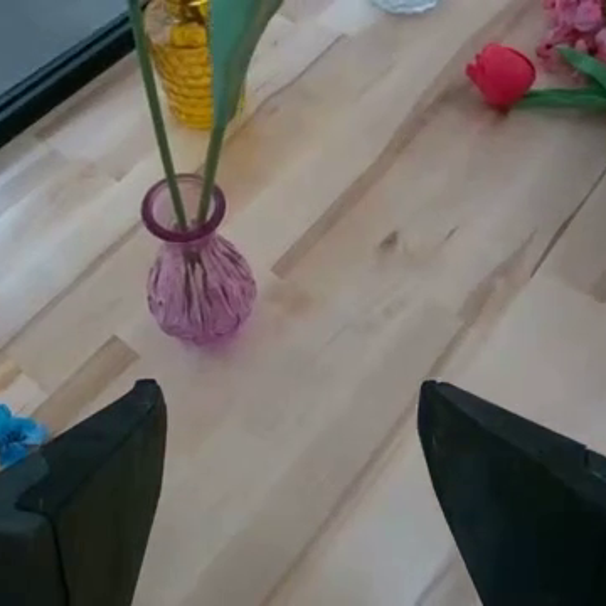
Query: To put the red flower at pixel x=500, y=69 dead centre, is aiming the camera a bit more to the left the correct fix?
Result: no
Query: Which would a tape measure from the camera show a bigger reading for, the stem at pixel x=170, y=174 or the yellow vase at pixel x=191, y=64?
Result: the yellow vase
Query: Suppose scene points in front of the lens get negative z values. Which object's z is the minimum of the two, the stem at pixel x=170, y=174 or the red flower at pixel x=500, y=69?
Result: the red flower
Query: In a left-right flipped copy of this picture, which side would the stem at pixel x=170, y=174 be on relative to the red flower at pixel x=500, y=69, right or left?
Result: right
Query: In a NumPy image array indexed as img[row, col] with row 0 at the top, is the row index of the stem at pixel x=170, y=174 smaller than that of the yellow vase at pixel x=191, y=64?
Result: no
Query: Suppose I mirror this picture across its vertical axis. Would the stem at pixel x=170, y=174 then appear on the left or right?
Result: right
